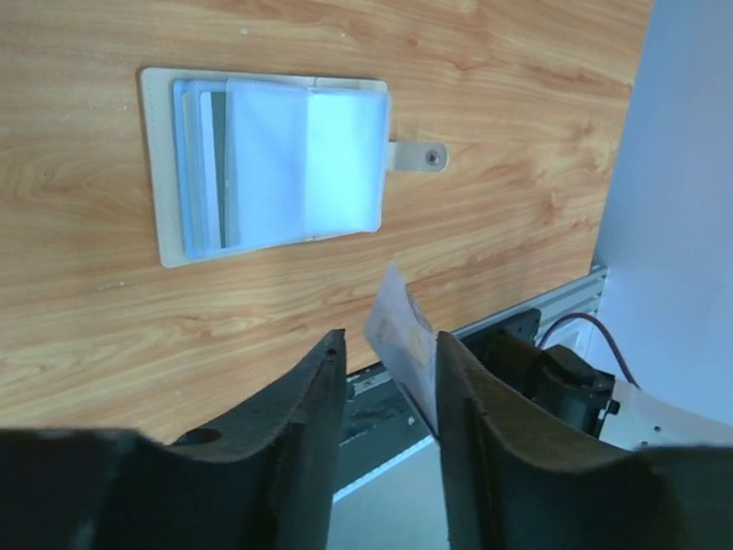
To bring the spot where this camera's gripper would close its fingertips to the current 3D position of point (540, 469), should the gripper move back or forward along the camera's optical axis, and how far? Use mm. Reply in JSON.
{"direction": "back", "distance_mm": 110}

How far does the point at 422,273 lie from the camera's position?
444mm

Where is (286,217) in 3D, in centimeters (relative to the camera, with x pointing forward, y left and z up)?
(31.6, 5.0, 3.6)

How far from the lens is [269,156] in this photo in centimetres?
29.5

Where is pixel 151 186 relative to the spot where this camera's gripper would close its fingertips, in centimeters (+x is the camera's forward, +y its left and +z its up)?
(11.8, 12.0, 6.6)

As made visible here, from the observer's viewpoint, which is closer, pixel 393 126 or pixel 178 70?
pixel 178 70

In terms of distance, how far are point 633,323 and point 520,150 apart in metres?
0.41

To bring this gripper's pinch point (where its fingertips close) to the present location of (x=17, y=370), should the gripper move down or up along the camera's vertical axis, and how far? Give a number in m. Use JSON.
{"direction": "down", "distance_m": 0.029}

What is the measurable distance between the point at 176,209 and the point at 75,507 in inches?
10.45

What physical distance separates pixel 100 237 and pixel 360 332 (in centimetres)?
21.3

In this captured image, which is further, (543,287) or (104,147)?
(543,287)

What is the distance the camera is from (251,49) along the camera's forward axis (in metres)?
0.28

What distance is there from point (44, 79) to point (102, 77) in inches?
0.93

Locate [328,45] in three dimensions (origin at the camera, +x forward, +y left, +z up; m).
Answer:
(0.310, 0.024, 0.143)

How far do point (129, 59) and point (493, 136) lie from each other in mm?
311

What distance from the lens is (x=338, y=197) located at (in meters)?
0.34

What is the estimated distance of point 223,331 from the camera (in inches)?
12.82

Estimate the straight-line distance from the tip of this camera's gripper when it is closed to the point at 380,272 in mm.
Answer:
259

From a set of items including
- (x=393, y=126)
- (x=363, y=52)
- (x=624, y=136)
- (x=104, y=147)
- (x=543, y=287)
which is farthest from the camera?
(x=624, y=136)

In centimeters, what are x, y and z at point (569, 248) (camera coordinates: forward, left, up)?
(63.7, -26.8, 3.5)

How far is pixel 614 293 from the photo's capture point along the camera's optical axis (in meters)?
0.75

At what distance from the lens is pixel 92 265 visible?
0.26 m

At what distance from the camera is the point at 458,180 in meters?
0.44

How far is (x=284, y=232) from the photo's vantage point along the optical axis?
0.32 meters

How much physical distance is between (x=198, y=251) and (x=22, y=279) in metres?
0.08

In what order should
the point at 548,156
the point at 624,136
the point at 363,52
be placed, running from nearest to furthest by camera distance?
the point at 363,52, the point at 548,156, the point at 624,136

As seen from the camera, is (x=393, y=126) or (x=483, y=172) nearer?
(x=393, y=126)
